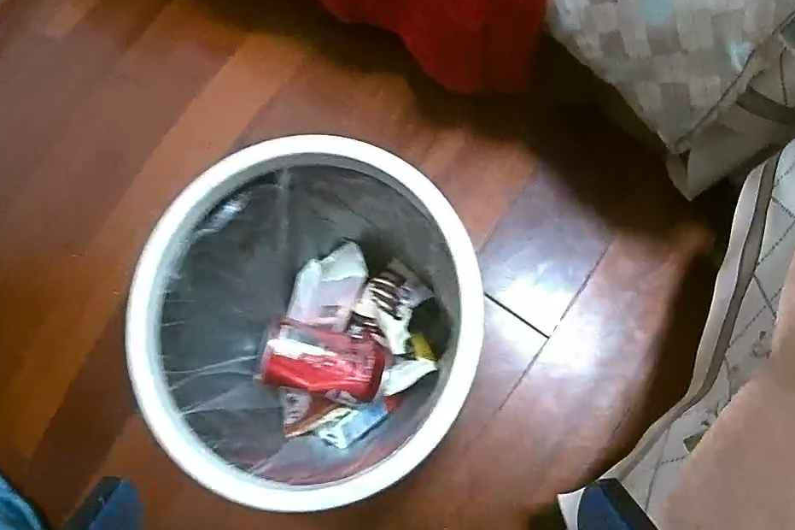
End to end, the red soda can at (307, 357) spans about 106 millimetres.
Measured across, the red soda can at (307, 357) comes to 59 millimetres.
